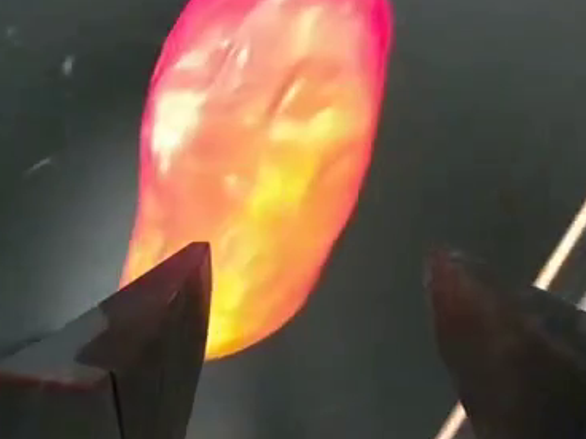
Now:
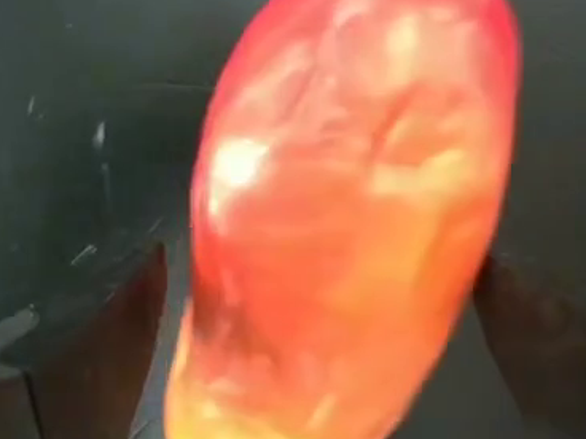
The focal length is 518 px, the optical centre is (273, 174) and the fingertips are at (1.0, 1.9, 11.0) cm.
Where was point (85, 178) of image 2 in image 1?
[51, 99]
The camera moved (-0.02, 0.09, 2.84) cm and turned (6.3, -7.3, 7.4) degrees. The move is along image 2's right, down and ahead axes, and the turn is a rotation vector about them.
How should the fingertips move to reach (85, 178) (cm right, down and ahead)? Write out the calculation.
Match in image 1: (51, 99)
Lens distortion: small
With the camera's turn undone = (51, 99) rotated by (-6.3, 7.3, -7.4) degrees = (123, 182)
Shift in x = 123 - 85 = 38 px
Pixels from centre = 123 - 273 = -150 px
Depth = (focal length * move right - pixels from centre * move ahead) / shift = (518 * (-0.02) - (-150) * 2.84) / 38 = (-10.36 - (-426)) / 38 = 415.64 / 38 = 10.9 cm
Right of the camera = (x - centre x) * depth / focal length = (85 - 273) * 10.9 / 518 = -4.0 cm
Down from the camera = (y - centre y) * depth / focal length = (178 - 174) * 10.9 / 518 = 0.1 cm
Offset = (right, down, depth) - fingertips = (-4.0, 0.1, 10.9) - (1.0, 1.9, 11.0) = (-5.0, -1.8, -0.1) cm
Between the fingers? maybe
